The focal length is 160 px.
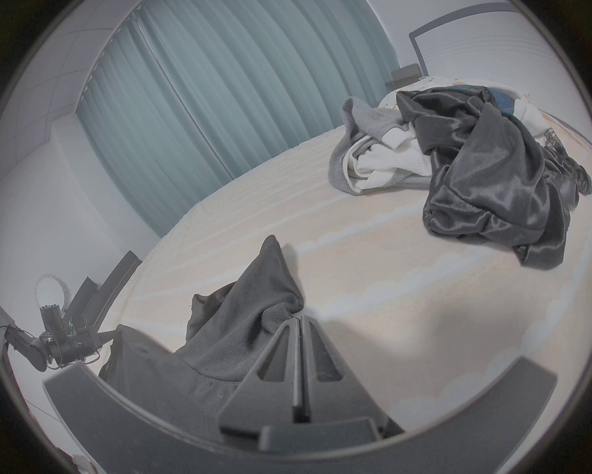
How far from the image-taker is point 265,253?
0.523 feet

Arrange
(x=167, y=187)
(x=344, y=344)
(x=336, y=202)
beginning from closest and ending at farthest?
(x=344, y=344)
(x=336, y=202)
(x=167, y=187)

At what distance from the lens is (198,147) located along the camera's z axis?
46.64 inches

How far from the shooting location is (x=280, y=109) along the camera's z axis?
3.343 ft

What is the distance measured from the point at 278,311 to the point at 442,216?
148 millimetres

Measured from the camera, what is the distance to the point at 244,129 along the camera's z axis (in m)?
1.116

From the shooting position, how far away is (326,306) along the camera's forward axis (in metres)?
0.115

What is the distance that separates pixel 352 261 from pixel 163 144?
1.890 metres

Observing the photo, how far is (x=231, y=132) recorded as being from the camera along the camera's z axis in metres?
1.123

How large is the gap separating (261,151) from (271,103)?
0.388m

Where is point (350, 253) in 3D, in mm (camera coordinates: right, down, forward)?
(50, 15, 141)

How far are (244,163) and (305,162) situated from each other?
3.434 ft

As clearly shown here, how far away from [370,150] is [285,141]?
1.210 m

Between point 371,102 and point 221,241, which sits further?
point 371,102

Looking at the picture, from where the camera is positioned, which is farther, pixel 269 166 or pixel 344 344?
pixel 269 166

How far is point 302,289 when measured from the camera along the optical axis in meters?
0.136

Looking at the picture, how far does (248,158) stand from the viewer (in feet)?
4.157

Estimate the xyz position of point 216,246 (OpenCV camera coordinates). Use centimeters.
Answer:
(-16.2, 1.9, 30.4)

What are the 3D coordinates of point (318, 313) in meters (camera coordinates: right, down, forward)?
(0.017, 0.059, 0.113)

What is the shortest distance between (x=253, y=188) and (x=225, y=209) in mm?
118

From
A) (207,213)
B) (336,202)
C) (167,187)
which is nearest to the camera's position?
(336,202)

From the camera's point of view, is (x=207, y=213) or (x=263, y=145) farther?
(x=263, y=145)

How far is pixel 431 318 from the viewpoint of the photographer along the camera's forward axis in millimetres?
72
